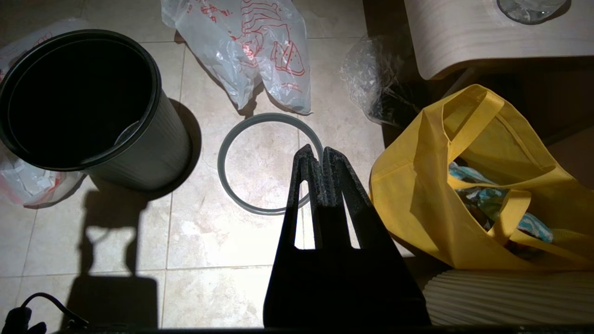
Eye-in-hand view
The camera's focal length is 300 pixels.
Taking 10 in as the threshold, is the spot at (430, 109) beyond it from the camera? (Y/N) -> Y
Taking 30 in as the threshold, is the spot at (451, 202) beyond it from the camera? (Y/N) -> N
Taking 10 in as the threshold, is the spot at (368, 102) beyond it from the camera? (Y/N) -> Y
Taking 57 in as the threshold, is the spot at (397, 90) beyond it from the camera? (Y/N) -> N
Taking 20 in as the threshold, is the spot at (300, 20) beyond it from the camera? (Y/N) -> Y
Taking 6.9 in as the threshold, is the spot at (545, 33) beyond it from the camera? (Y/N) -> Y
